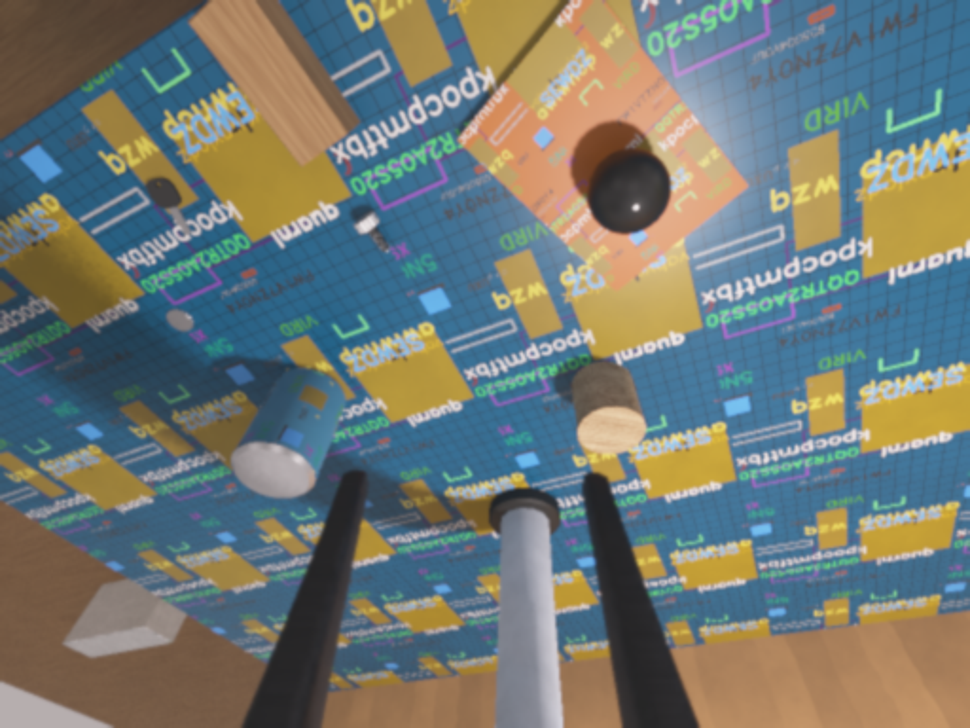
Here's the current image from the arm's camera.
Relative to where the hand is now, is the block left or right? Left
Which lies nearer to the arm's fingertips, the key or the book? The book
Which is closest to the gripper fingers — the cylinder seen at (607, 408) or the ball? The ball
